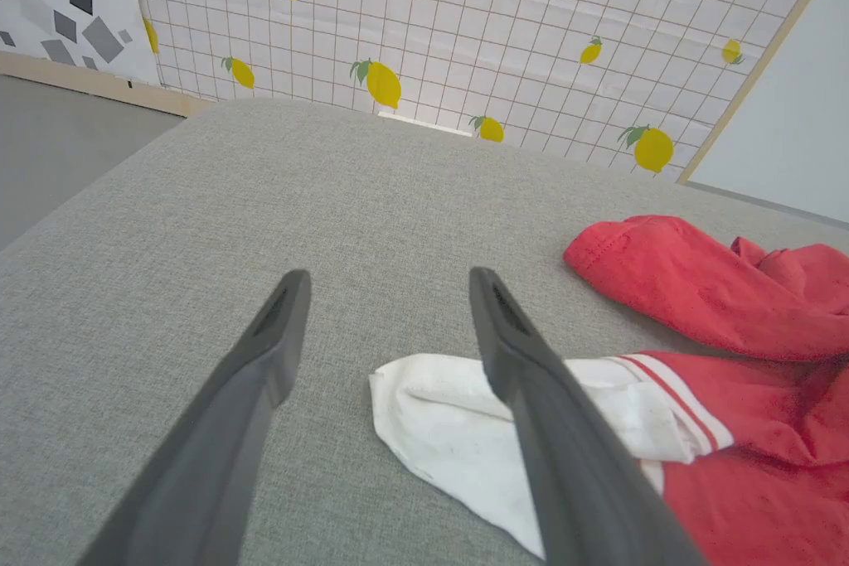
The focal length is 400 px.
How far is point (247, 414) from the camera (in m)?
0.069
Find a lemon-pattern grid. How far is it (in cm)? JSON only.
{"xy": [507, 35], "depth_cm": 75.8}
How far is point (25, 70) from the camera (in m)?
1.076
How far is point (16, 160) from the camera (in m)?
0.861
